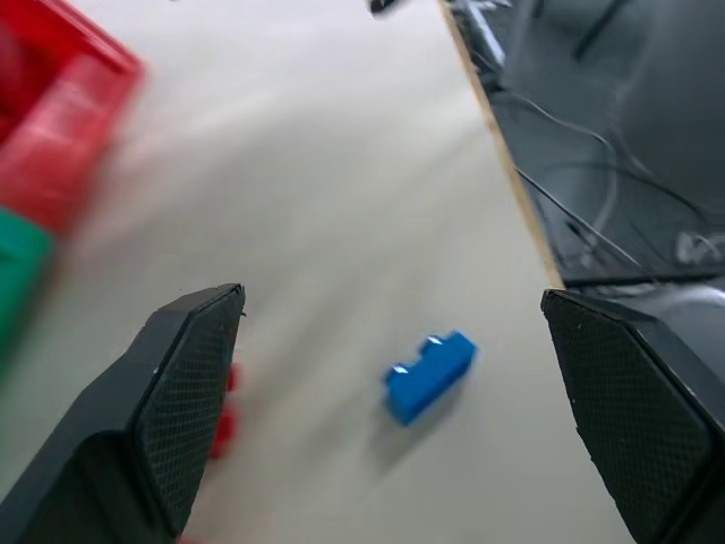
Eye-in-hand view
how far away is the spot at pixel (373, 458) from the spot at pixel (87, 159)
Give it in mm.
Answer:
190 millimetres
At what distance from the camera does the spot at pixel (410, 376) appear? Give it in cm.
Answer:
15.3 centimetres
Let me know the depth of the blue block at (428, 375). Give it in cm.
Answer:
15.2 centimetres
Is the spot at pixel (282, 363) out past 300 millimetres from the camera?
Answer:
no
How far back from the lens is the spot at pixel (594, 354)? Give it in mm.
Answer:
81 millimetres
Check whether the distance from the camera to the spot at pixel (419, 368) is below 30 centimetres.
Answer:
yes
